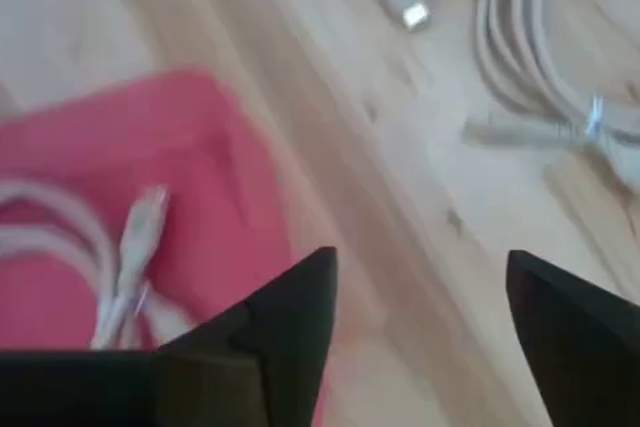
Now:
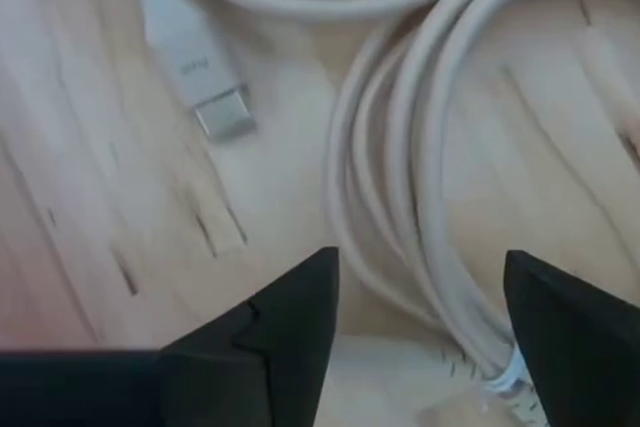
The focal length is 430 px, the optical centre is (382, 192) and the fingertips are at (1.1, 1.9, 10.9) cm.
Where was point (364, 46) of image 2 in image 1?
out of view
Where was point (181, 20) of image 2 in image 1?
out of view
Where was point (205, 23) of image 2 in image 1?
out of view
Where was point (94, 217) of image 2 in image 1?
[350, 84]
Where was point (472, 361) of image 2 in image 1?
[569, 122]
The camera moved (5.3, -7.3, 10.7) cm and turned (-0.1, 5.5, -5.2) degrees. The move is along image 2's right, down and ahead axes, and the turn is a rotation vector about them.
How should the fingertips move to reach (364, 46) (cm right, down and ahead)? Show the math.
Match in image 1: out of view, so can't triangulate
Estimated depth ≈ 12.7 cm
Right of the camera = (x - centre x) · depth / focal length = (364 - 382) · 12.7 / 430 = -0.5 cm
Down from the camera = (y - centre y) · depth / focal length = (46 - 192) · 12.7 / 430 = -4.3 cm
Offset = (right, down, depth) - fingertips = (-0.5, -4.3, 12.7) - (1.1, 1.9, 10.9) = (-1.6, -6.2, 1.8) cm
If I closed now, would that point be between the fingertips? no
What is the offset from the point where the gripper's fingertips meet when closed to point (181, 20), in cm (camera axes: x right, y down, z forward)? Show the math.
Match in image 1: out of view, so can't triangulate
Estimated depth ≈ 12.2 cm
Right of the camera = (x - centre x) · depth / focal length = (181 - 382) · 12.2 / 430 = -5.7 cm
Down from the camera = (y - centre y) · depth / focal length = (20 - 192) · 12.2 / 430 = -4.9 cm
Offset = (right, down, depth) - fingertips = (-5.7, -4.9, 12.2) - (1.1, 1.9, 10.9) = (-6.8, -6.8, 1.3) cm
If I closed now, would that point be between the fingertips? no
